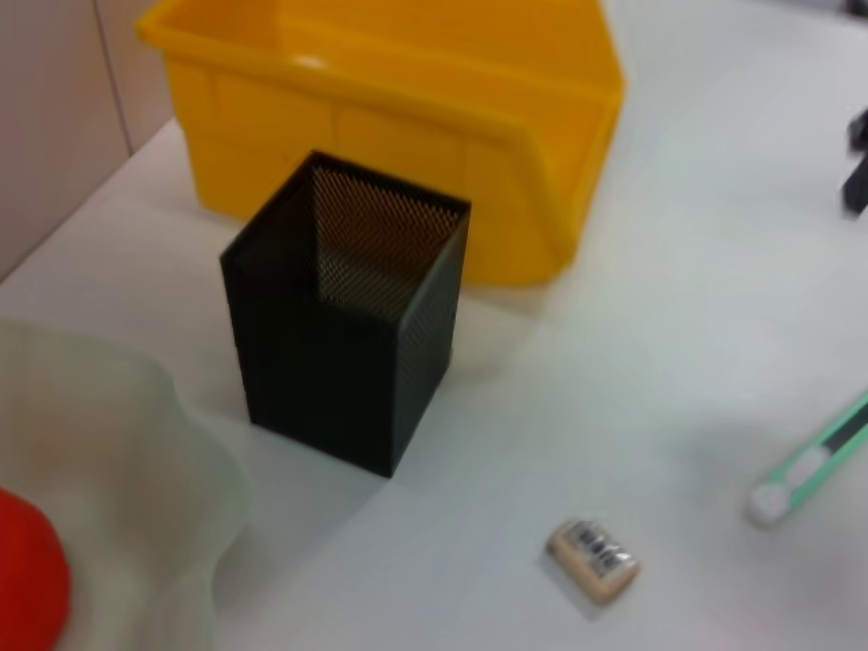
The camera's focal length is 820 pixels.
**open gripper how much for the eraser, in m?**
0.024 m

**Tell which is farther away: the pen holder or the fruit plate.**
the fruit plate

**What's the z-distance of the trash can from the camera, in m?**
0.367 m

